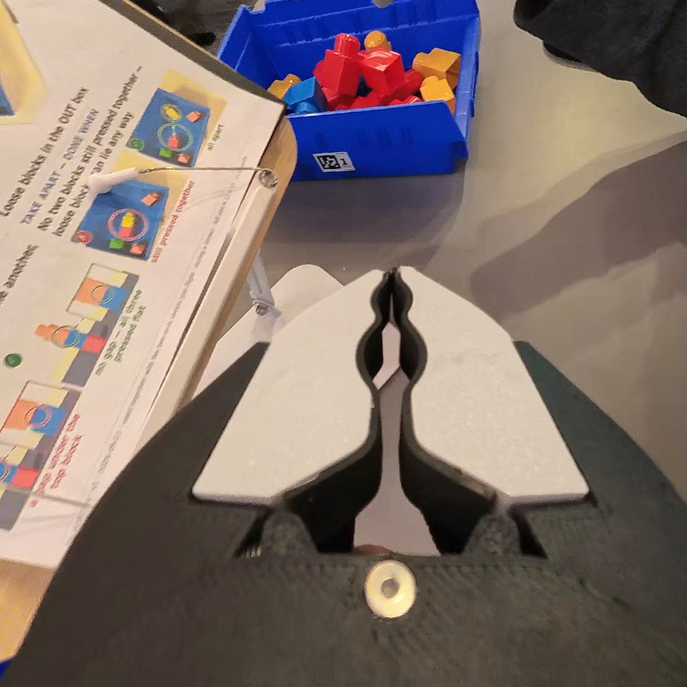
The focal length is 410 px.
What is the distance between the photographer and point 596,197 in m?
0.35

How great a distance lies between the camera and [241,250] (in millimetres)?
240

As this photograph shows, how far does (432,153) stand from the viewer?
0.39m

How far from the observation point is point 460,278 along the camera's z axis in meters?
0.38

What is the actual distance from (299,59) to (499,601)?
642 millimetres

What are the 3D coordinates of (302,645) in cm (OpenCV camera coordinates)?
(-0.4, 3.2, 4.9)

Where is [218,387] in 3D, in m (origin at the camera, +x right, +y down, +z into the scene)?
(-0.025, 0.008, 0.087)

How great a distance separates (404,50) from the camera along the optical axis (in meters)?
0.48

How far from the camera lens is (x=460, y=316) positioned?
10.0cm

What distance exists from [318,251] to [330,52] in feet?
0.74

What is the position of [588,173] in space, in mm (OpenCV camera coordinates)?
(245, -173, 365)

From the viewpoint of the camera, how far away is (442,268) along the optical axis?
38.7cm

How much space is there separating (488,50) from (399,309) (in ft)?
1.75

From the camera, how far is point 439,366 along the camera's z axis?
0.09m

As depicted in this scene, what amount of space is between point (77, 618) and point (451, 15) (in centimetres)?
58.4

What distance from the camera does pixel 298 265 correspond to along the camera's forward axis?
0.45 metres
